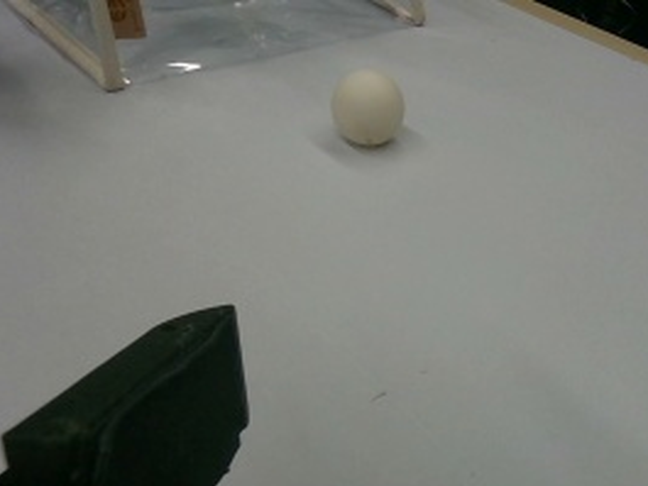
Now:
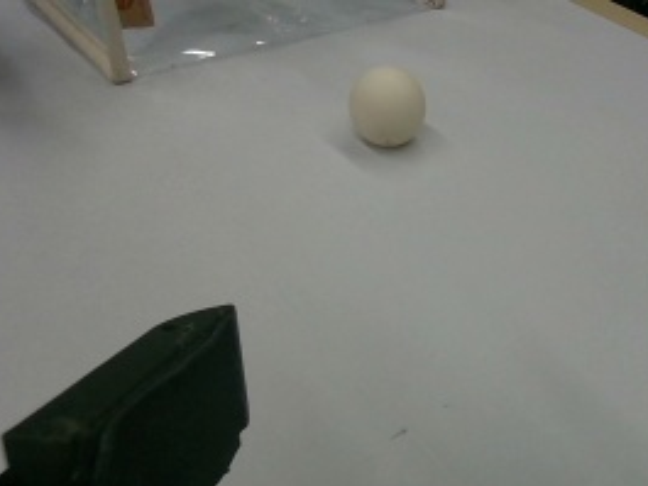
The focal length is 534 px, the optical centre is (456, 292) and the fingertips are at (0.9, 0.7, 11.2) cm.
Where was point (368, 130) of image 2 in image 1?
[350, 131]
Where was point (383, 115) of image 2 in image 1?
[363, 115]
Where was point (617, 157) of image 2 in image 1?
[593, 159]
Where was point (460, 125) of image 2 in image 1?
[440, 128]
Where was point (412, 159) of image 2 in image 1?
[394, 160]
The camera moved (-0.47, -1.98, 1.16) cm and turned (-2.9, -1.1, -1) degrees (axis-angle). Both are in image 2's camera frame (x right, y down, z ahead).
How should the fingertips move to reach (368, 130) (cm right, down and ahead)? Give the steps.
In image 1: (350, 131)
Lens distortion: small
Without the rotation = (350, 131) rotated by (2.9, 1.1, 1) degrees = (362, 100)
Shift in y = 100 − 130 = -30 px
Pixels from centre = 100 − 292 = -192 px
Depth = (focal length × move down − pixels from centre × move ahead) / shift = (534 × (-1.98) − (-192) × 1.16) / (-30) = (-1057.32 − (-222.72)) / (-30) = -834.6 / (-30) = 27.8 cm
Right of the camera = (x − centre x) × depth / focal length = (368 − 456) × 27.8 / 534 = -4.6 cm
Down from the camera = (y − centre y) × depth / focal length = (130 − 292) × 27.8 / 534 = -8.4 cm
From the fingertips = (right, down, depth) − fingertips = (-4.6, -8.4, 27.8) − (0.9, 0.7, 11.2) = (-5.5, -9.1, 16.6) cm
Would the fingertips close on that exact spot? no
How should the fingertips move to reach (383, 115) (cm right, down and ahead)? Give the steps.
In image 1: (363, 115)
Lens distortion: small
Without the rotation = (363, 115) rotated by (2.9, 1.1, 1) degrees = (375, 84)
Shift in y = 84 − 115 = -31 px
Pixels from centre = 84 − 292 = -208 px
Depth = (focal length × move down − pixels from centre × move ahead) / shift = (534 × (-1.98) − (-208) × 1.16) / (-31) = (-1057.32 − (-241.28)) / (-31) = -816.04 / (-31) = 26.3 cm
Right of the camera = (x − centre x) × depth / focal length = (383 − 456) × 26.3 / 534 = -3.6 cm
Down from the camera = (y − centre y) × depth / focal length = (115 − 292) × 26.3 / 534 = -8.7 cm
From the fingertips = (right, down, depth) − fingertips = (-3.6, -8.7, 26.3) − (0.9, 0.7, 11.2) = (-4.5, -9.4, 15.1) cm
Would the fingertips close on that exact spot? no
